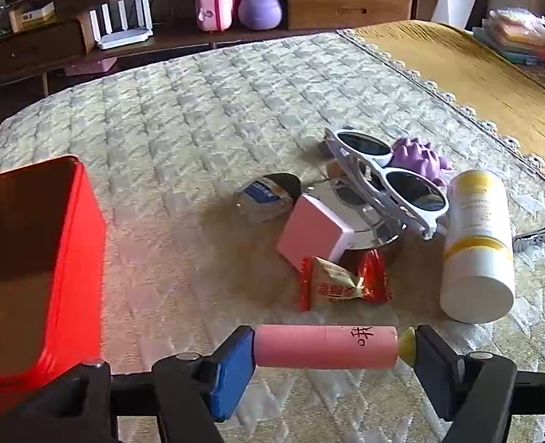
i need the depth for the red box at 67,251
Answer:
roughly 226 mm
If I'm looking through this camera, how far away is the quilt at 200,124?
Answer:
roughly 430 mm
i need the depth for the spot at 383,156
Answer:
roughly 289 mm
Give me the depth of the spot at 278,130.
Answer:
roughly 411 mm
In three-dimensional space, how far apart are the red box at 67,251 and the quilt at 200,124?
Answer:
roughly 237 mm
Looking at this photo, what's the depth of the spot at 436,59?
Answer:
roughly 538 mm
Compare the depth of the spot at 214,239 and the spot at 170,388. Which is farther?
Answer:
the spot at 214,239
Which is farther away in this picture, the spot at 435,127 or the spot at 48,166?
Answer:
the spot at 435,127
